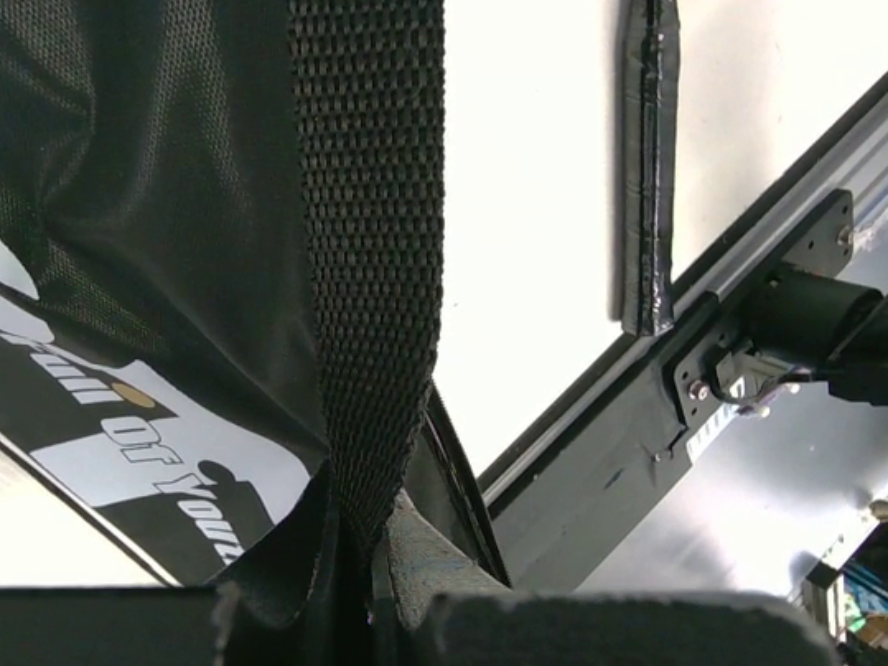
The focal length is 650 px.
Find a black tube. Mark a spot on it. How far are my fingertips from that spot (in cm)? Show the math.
Where the fingertips would meet: at (358, 475), depth ≈ 14.9 cm
Black tube: at (651, 28), depth ≈ 30.2 cm
Ahead = object depth − fingertip depth = 30.2 − 14.9 = 15.3 cm
Right of the fingertips ≈ 13.7 cm
Down from the fingertips ≈ -19.3 cm
Distance = √(ahead² + right² + down²) = √(15.3² + 13.7² + (-19.3)²) = 28.2 cm
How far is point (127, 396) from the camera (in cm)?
24.5
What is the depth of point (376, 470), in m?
0.097
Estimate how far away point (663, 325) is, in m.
0.379
